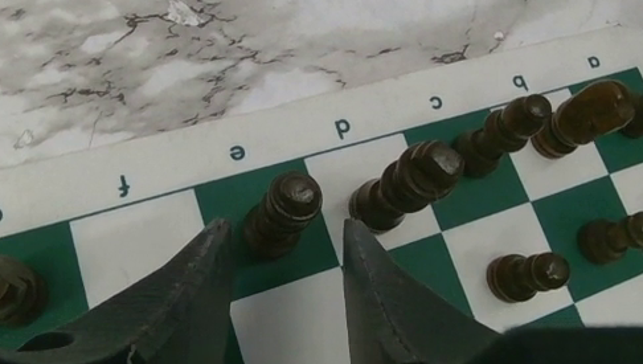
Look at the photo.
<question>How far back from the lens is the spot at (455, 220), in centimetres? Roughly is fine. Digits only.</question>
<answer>20</answer>
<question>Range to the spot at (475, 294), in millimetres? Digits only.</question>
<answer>189</answer>
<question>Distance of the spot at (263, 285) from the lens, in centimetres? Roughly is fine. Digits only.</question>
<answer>17</answer>
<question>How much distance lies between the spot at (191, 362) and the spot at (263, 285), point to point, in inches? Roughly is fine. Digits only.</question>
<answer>3</answer>
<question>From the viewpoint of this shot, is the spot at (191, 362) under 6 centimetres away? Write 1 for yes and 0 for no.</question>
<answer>0</answer>
